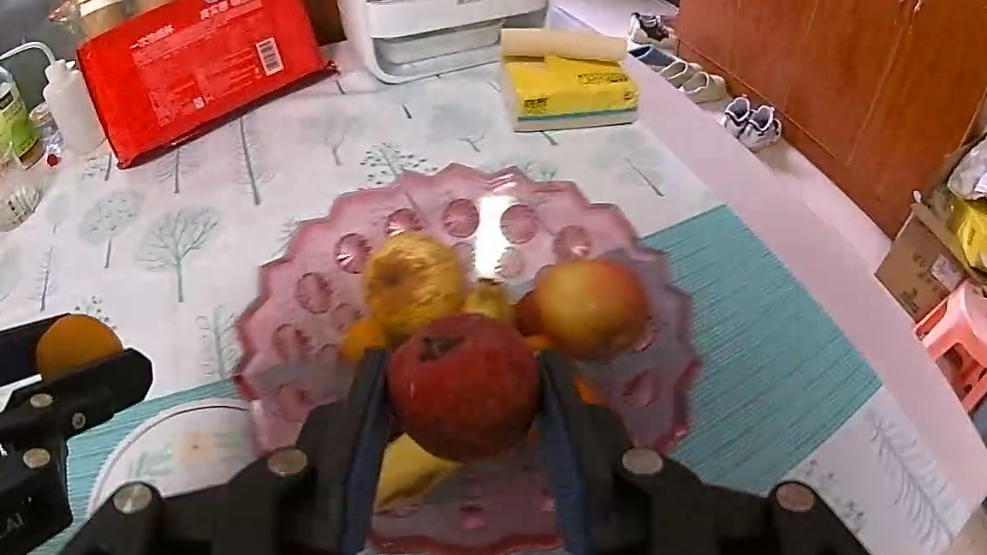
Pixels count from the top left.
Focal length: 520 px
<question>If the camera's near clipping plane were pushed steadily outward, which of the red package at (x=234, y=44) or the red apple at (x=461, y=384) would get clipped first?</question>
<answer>the red apple</answer>
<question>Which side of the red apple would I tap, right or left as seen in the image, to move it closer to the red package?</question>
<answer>right</answer>
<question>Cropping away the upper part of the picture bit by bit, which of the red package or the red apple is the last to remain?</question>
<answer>the red apple</answer>
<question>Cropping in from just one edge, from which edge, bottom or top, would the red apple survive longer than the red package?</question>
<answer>top</answer>
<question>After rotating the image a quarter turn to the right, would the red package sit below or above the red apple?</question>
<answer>above</answer>
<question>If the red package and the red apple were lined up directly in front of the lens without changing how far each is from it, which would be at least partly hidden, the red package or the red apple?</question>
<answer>the red package</answer>
